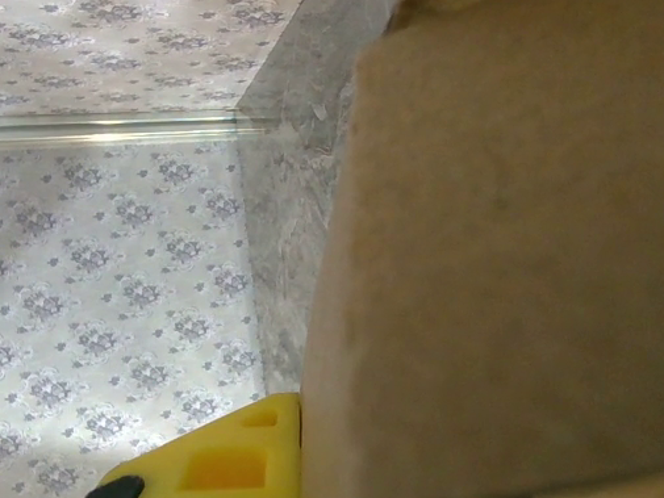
What's the range from the camera to the surface at (x=342, y=132)? Report lengths in millimetres. Number only.
394
What's the range from the camera to the surface at (x=116, y=405)? Report lengths in millimetres. Number only.
707
What's the range from the camera to the surface at (x=34, y=346)? Report lengths in millimetres. Number only.
672
What's the range from the camera to the surface at (x=7, y=473)? Report lengths in millimetres. Number only.
654
What's the range from the camera to the surface at (x=264, y=76)? Report lengths in millimetres. Number only.
581
